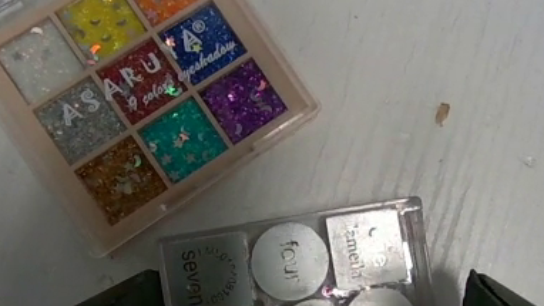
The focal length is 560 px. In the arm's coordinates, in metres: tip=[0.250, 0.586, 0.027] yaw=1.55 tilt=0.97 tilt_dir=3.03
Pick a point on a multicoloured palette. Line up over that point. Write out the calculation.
Multicoloured palette: at (133, 77)
Spot straight below the gripper: (314, 286)
Offset right in the image ≈ -0.049 m
Offset up in the image ≈ 0.055 m
Image right, in the arm's axes = (cos(yaw), sin(yaw)) = (cos(1.55), sin(1.55)) = (0.021, 1.000)
Image up, in the arm's axes = (-sin(yaw), cos(yaw)) = (-1.000, 0.021)
Move = offset right · image right + offset up · image up = -0.049 · (0.021, 1.000) + 0.055 · (-1.000, 0.021) = (-0.056, -0.048) m
Target = tip + move = (0.250, 0.586) + (-0.056, -0.048) = (0.194, 0.538) m
Length of the move = √((-0.056)² + (-0.048)²) = 0.074 m
Lined up before moving (within 0.02 m)? 0.074 ≥ 0.02, so no
